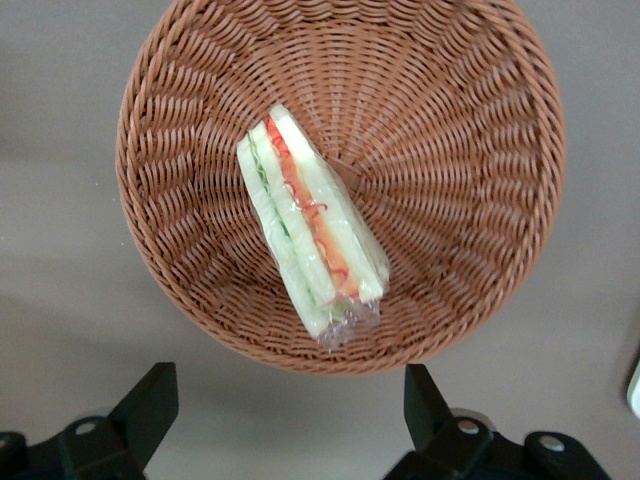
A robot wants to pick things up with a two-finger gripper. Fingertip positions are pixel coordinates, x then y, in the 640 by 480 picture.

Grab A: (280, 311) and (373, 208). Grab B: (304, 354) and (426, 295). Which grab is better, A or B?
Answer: A

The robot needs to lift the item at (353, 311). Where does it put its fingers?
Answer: [[259, 282], [385, 217]]

